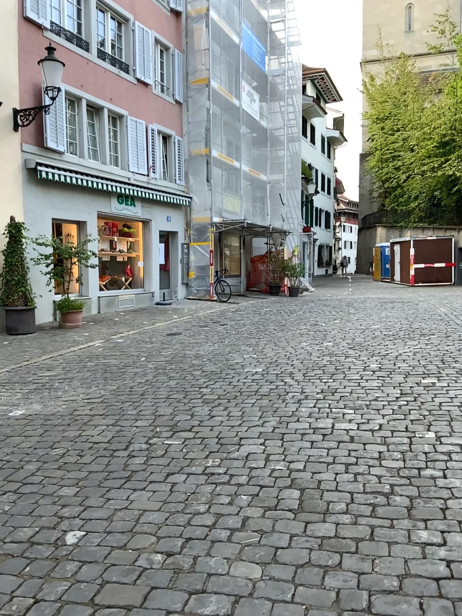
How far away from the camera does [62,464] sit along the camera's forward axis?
355 centimetres

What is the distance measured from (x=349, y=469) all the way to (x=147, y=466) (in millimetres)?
1307

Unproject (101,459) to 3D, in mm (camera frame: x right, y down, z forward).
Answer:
(-916, 1073, 3584)

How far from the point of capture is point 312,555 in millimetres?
2277

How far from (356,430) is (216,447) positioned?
1.03 m

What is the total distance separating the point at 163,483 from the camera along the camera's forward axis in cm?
312

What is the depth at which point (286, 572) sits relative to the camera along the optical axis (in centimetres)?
217

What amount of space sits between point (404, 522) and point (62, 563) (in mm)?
1637

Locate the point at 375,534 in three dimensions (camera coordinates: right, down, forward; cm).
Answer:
(67, 107, 241)

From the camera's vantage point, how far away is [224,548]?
2.39m

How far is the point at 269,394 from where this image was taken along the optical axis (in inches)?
192

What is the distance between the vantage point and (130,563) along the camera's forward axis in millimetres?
2326

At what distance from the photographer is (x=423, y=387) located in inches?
186

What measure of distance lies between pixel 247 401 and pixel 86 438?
4.78 ft

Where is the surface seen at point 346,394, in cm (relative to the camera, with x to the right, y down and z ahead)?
(105, 81, 470)

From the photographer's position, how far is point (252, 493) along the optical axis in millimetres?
2916
